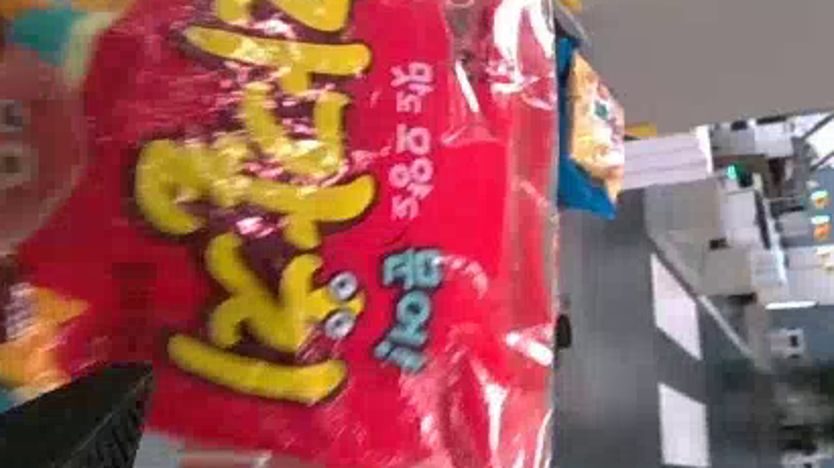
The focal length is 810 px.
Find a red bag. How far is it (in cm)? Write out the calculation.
Position in the image: (306, 224)
Edges: (58, 212), (554, 218)
Span in pixels = sqrt((554 - 58)^2 + (218 - 212)^2) = 496 px
True span ≈ 12.8 cm
Depth = focal length * true span / span in pixels = 810 * 12.8 / 496 = 20.9 cm
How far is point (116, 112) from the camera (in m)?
0.186
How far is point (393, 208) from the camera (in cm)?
19.9
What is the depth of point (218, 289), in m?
0.190
